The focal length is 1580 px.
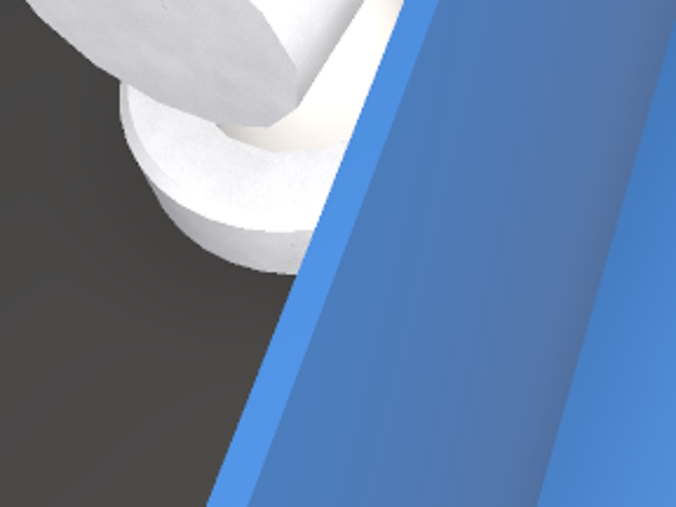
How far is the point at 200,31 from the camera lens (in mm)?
402

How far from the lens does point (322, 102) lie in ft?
1.52

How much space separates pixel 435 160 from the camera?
281 millimetres

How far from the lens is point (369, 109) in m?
0.26

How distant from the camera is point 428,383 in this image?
0.31m

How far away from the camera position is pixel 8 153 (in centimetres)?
54.8
